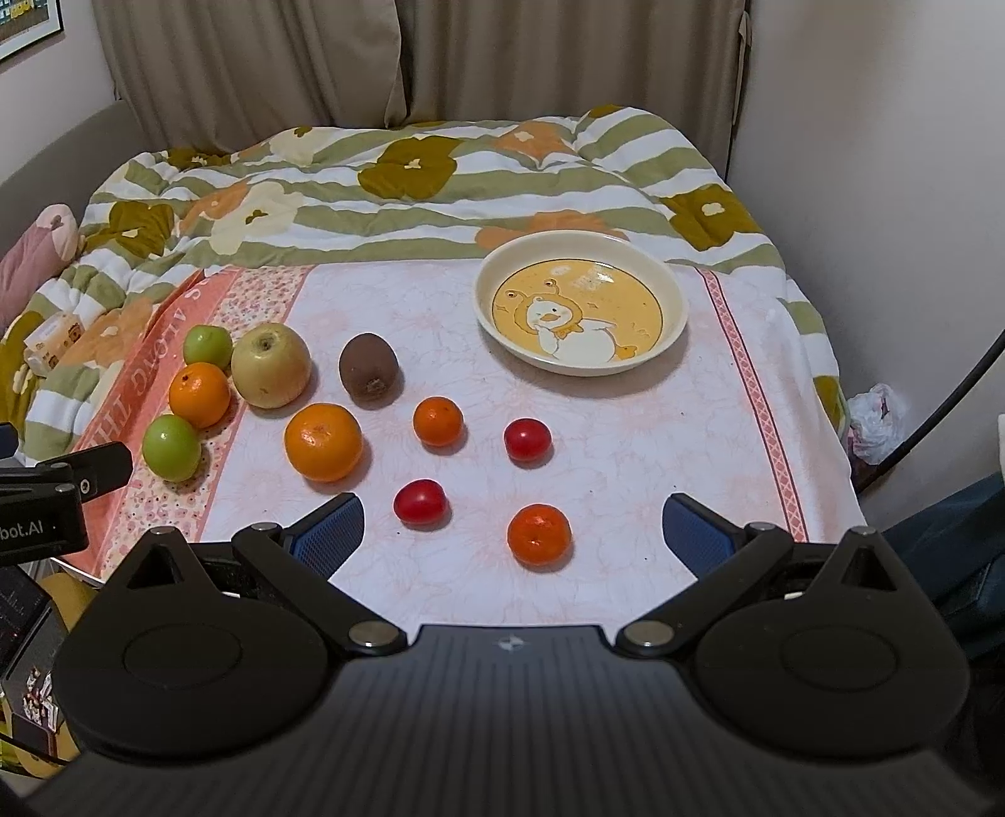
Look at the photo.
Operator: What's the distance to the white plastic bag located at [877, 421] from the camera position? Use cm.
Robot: ~65.6 cm
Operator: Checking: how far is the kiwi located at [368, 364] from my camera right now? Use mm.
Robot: ~360 mm
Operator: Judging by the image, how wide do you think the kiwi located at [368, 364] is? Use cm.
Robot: ~4.8 cm
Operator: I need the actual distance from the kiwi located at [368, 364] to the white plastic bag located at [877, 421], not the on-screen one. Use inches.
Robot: ~33.0 in
